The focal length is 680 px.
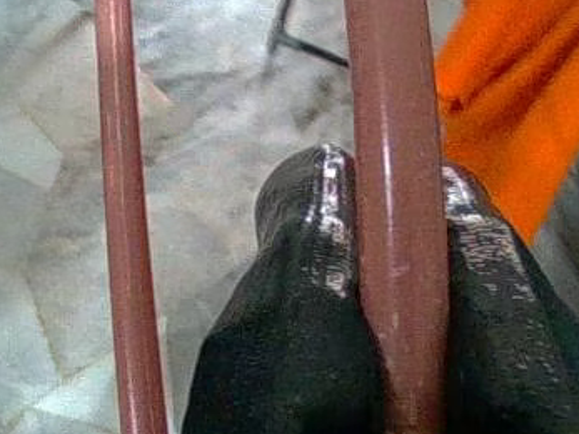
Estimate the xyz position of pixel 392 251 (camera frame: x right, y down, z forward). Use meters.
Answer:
(0.010, 0.003, 0.064)

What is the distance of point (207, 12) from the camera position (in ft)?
3.870

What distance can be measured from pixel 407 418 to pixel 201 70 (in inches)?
42.10

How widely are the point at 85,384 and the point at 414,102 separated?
2.555ft

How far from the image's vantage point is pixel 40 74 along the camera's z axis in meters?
1.014

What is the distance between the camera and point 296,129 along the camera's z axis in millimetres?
1054

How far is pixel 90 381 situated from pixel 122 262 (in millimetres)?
707

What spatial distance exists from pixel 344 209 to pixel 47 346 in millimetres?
789

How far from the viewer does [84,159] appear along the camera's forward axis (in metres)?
0.941

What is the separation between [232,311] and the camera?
0.067 m

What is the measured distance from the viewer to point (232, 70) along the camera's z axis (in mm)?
1104

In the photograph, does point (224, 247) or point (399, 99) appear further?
point (224, 247)

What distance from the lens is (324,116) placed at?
108.5cm

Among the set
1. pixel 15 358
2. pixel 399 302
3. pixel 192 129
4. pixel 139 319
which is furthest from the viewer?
pixel 192 129

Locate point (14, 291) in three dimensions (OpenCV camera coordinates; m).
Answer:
(-0.326, 0.086, 0.823)

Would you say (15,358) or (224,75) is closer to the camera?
(15,358)

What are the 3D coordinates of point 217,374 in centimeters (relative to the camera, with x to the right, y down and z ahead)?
(-0.6, 1.4, 6.0)

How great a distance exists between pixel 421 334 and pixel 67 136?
96.2cm

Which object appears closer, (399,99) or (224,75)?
(399,99)

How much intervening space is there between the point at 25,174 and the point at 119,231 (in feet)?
2.782

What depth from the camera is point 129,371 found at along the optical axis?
4.60 inches

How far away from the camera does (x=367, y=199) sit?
6.6cm

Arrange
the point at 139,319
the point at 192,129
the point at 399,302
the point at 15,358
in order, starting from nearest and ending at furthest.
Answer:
the point at 399,302, the point at 139,319, the point at 15,358, the point at 192,129
